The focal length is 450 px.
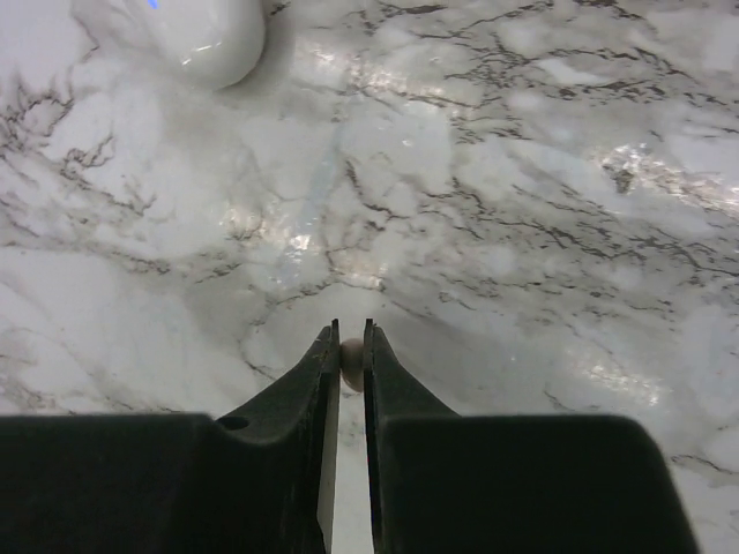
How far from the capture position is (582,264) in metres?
0.154

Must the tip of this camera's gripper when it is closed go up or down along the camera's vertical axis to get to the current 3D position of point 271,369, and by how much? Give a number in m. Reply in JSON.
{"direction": "down", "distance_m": 0.020}

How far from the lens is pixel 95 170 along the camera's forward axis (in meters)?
0.200

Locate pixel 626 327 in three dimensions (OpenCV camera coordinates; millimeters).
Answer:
(87, 16, 154)

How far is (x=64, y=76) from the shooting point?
0.633 feet

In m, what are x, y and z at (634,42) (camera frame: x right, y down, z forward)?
(0.079, -0.071, 0.135)

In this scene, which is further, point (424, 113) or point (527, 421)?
point (424, 113)

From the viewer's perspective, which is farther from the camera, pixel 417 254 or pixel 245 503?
pixel 417 254

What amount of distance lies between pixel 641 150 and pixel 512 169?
39mm

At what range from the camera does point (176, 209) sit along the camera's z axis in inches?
7.59

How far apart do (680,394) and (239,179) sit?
0.592ft

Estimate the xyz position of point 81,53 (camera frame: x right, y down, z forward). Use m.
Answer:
(-0.122, -0.095, 0.188)

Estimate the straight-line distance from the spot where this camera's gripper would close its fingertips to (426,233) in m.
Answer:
0.048

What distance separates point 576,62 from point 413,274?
0.285 ft

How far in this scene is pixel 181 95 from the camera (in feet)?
0.589

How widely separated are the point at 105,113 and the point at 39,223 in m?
0.068

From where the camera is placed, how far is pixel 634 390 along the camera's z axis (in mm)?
158

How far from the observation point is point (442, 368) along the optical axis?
176 mm

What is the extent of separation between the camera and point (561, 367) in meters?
0.163

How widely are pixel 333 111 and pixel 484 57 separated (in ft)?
0.181

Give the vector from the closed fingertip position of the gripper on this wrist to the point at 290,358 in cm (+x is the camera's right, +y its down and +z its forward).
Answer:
(-2.9, 1.4, 4.6)

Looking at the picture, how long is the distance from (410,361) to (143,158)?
141 millimetres

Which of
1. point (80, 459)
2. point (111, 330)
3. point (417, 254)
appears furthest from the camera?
point (111, 330)

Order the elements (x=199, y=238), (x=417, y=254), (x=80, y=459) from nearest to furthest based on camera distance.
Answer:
(x=80, y=459)
(x=417, y=254)
(x=199, y=238)

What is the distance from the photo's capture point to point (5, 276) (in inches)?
9.10

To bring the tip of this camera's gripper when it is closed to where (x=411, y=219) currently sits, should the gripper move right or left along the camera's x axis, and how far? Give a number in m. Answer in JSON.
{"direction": "right", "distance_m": 0.020}

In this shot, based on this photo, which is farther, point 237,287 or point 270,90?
point 237,287
